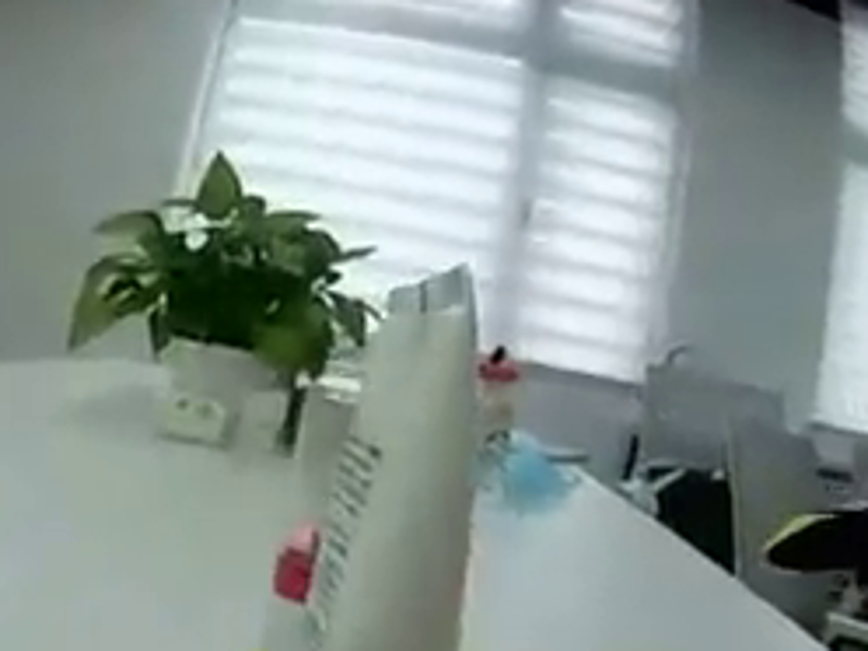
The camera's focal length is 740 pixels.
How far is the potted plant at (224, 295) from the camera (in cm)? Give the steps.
Actual size ≈ 27.8 cm
Edge pixels: (179, 389), (268, 206)
Size in pixels = √((268 - 179)² + (389 - 206)²) = 203 px
Depth = focal length · actual size / size in pixels = 740 · 27.8 / 203 = 101.3 cm
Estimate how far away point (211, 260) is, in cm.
94.2
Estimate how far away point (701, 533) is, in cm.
139.6
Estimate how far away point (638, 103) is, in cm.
243.1
